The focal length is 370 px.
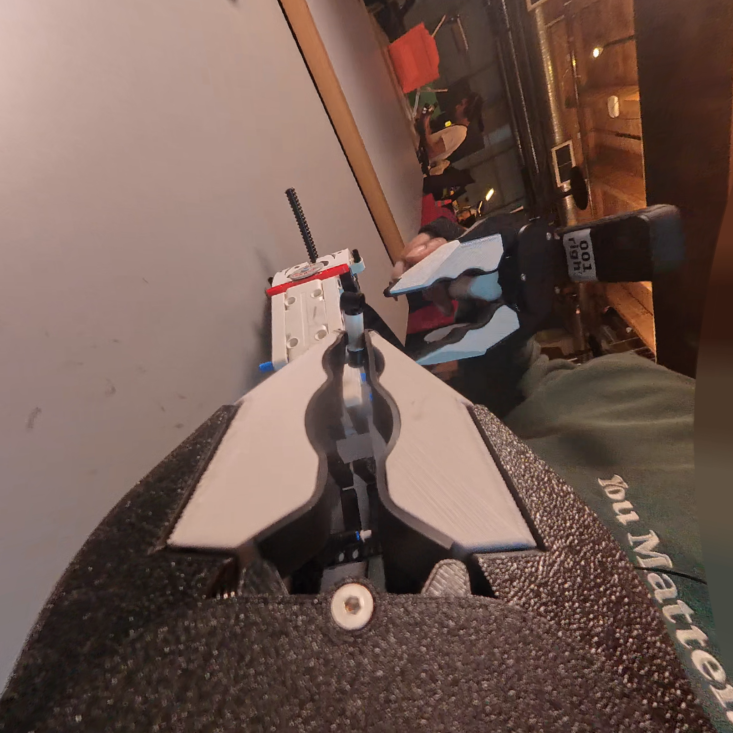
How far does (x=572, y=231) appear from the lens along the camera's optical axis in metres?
0.287

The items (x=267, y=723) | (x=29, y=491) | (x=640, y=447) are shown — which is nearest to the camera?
(x=267, y=723)

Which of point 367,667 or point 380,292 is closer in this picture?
point 367,667

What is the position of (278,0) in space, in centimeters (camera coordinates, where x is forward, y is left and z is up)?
(50.2, 12.0, 49.1)

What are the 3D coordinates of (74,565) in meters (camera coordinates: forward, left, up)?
(0.060, 0.049, -0.033)

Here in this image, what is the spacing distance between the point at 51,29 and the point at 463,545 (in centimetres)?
26.8

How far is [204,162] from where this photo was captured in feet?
0.811

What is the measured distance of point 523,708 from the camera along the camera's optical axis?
42mm

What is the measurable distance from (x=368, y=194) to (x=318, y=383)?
0.593m

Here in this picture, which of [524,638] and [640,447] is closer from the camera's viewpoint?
[524,638]

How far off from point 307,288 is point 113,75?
0.148 meters

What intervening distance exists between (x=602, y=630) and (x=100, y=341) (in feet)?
0.584

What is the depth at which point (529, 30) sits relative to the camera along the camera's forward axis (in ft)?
15.882

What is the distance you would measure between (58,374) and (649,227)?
308 millimetres

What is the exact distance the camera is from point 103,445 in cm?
13.6

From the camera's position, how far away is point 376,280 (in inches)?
21.58

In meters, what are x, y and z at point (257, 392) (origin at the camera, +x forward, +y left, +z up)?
(0.101, 0.031, -0.007)

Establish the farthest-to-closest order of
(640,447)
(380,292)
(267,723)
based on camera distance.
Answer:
(380,292), (640,447), (267,723)

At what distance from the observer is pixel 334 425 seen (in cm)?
16.0

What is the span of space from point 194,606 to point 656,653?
0.067m

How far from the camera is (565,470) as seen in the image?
0.984ft

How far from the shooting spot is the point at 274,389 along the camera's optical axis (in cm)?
10.2
